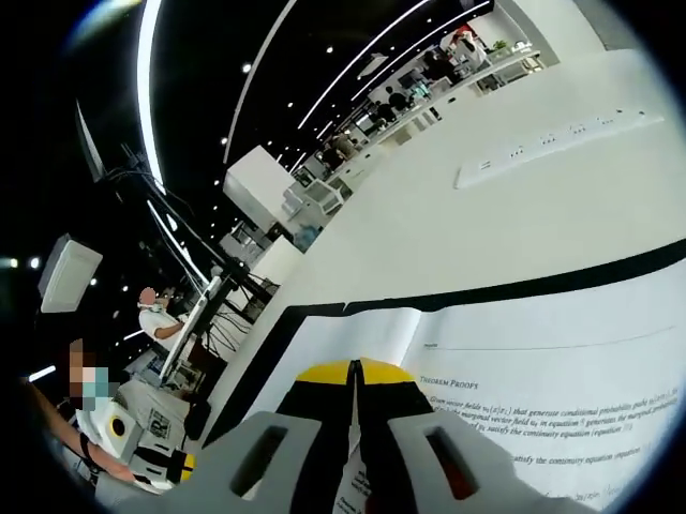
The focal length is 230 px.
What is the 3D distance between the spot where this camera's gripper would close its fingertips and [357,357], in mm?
15

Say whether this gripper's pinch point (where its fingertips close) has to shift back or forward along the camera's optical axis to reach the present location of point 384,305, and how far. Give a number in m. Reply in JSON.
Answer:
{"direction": "forward", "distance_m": 0.050}

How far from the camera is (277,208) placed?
4071 mm

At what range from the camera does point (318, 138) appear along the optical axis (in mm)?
4944

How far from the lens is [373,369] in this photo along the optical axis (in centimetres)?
9.6

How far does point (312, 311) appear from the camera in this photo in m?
0.28

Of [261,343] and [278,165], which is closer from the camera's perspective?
[261,343]

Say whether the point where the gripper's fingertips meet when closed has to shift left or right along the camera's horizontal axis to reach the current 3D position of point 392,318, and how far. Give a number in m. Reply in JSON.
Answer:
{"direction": "right", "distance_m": 0.022}

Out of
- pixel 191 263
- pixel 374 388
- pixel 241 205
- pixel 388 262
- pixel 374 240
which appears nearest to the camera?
pixel 374 388

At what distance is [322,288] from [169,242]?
37.3 cm

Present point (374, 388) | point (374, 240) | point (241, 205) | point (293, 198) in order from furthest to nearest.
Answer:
point (241, 205) → point (293, 198) → point (374, 240) → point (374, 388)

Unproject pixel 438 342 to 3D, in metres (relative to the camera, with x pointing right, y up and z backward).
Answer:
(0.043, -0.040, -0.102)

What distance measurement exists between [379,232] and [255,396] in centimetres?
26.2

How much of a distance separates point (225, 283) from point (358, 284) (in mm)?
365

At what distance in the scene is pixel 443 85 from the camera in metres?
2.61

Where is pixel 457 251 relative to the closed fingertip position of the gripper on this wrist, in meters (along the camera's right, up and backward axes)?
(0.073, 0.070, -0.029)

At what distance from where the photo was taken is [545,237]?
0.10 m

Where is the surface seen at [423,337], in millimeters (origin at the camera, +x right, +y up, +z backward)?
(38, -40, -111)

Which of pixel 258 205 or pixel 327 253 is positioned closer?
pixel 327 253

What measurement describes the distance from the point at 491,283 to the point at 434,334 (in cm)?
4.5

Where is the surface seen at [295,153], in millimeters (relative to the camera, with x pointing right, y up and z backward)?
(-1402, 2691, -5001)

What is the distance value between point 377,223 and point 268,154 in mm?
4980

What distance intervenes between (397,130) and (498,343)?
256.4cm

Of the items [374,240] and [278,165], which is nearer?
[374,240]

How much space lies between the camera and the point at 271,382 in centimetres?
21.1

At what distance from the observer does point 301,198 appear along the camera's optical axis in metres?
3.52

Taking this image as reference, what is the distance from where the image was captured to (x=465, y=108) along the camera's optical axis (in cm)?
50.4
